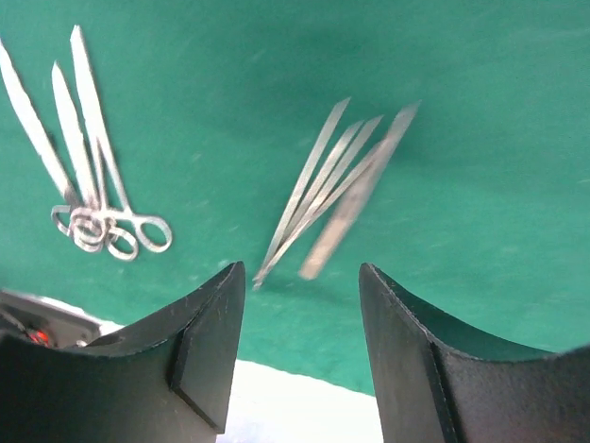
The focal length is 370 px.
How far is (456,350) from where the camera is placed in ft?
0.194

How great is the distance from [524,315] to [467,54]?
0.529 feet

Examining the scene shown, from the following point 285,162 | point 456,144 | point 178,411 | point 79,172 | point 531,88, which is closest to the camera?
point 178,411

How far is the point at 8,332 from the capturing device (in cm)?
36.2

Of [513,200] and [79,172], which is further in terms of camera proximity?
[79,172]

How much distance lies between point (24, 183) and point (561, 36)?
0.318m

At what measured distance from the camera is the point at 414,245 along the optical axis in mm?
209

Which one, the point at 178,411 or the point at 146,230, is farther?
the point at 146,230

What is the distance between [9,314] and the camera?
0.371 m

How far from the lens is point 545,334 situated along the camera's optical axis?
0.742 ft

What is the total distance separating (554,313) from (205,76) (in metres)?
0.236

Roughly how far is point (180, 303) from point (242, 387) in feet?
0.989

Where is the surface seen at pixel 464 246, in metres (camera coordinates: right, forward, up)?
(0.094, 0.201, -0.014)

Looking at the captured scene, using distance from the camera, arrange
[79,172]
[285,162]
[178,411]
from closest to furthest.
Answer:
[178,411] → [285,162] → [79,172]

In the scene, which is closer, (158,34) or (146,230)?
(158,34)

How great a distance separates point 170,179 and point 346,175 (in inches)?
4.22

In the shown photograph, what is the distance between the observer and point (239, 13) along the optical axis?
16.0 cm

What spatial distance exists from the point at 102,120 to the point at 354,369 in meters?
0.253

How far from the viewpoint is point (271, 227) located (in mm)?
229

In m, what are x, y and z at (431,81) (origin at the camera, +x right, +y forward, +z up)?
(0.059, 0.158, 0.060)

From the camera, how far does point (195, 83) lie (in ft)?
0.606

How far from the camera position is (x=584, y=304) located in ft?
0.672

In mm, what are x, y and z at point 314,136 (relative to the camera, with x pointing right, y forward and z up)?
(10, 186, 42)
